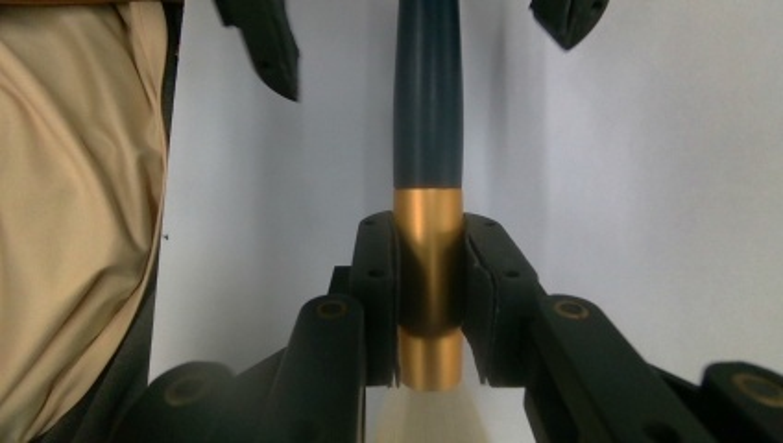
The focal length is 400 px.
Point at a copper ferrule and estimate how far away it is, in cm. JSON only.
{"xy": [427, 207], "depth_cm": 7.9}
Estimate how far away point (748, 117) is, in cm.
14.1
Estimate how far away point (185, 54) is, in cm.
16.1
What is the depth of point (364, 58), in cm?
15.4
